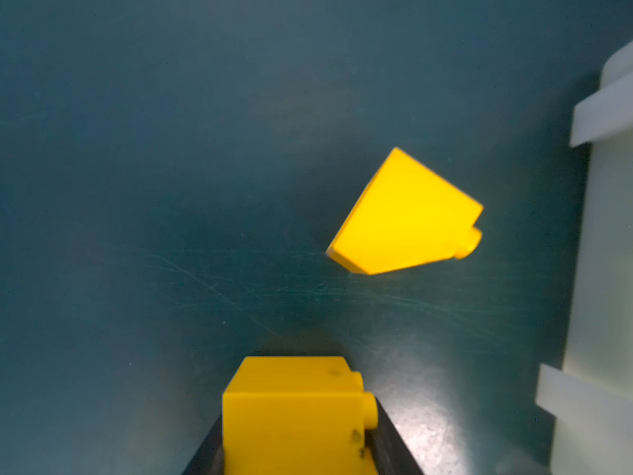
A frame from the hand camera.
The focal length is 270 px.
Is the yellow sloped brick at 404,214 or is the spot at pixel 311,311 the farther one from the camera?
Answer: Of the yellow sloped brick at 404,214 and the spot at pixel 311,311, the one with the larger depth is the spot at pixel 311,311.
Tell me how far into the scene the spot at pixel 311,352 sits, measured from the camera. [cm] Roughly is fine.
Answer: From where the picture was taken, the spot at pixel 311,352 is about 10 cm away.
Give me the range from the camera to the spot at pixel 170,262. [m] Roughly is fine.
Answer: Seen from the camera, the spot at pixel 170,262 lies at a depth of 0.10 m.
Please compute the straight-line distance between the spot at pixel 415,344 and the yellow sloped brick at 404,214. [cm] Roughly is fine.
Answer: distance from the spot at pixel 415,344 to the yellow sloped brick at 404,214 is roughly 5 cm
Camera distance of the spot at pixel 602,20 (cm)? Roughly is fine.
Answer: From the lens, the spot at pixel 602,20 is about 12 cm away.
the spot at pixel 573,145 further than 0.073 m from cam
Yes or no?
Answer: yes
